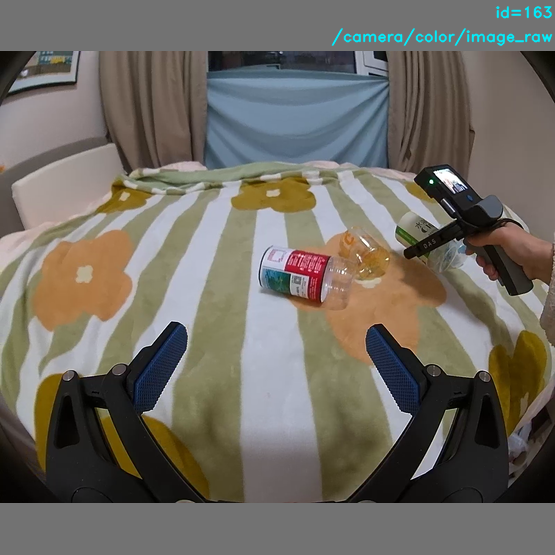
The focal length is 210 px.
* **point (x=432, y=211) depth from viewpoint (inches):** 19
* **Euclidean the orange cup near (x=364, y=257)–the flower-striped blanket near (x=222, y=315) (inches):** 9
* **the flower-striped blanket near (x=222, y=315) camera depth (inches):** 10
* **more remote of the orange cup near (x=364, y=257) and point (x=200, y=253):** point (x=200, y=253)
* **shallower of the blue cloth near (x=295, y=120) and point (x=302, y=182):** point (x=302, y=182)
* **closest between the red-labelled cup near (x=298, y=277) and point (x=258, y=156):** red-labelled cup near (x=298, y=277)
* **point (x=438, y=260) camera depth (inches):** 9
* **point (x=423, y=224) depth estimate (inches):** 10
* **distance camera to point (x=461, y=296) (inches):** 10
